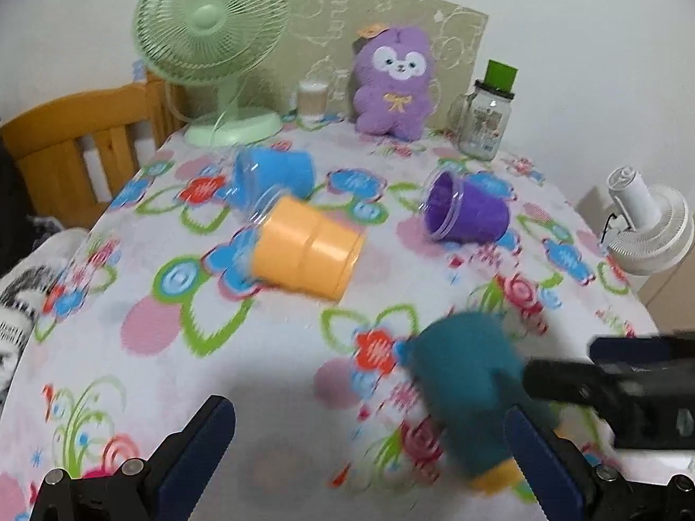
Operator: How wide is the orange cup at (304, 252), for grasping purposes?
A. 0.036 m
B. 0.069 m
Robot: B. 0.069 m
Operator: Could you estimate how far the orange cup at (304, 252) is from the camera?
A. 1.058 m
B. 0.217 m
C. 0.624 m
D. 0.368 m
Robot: B. 0.217 m
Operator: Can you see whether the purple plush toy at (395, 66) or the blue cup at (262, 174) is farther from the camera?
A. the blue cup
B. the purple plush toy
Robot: B. the purple plush toy
